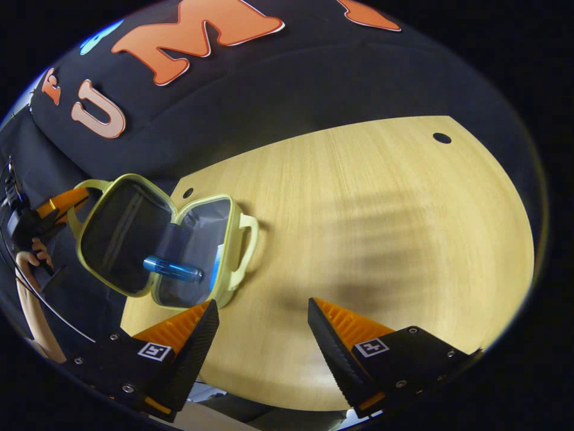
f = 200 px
what depth is the surface at column 205, row 242 at
Answer: The camera is 46 cm from the surface at column 205, row 242.
Which of the suitcase at column 161, row 239 and the handle at column 253, row 226 is at the greater distance from the camera?
Answer: I think the suitcase.
How much distance separates the camera from the blue skin-care tube at column 172, row 269?
Answer: Somewhere near 37 cm.
What depth does the camera see the surface at column 132, row 227 at?
Answer: The camera is 35 cm from the surface at column 132, row 227.
farther from camera: the surface at column 281, row 108 than the surface at column 421, row 241? Answer yes or no.
Answer: yes
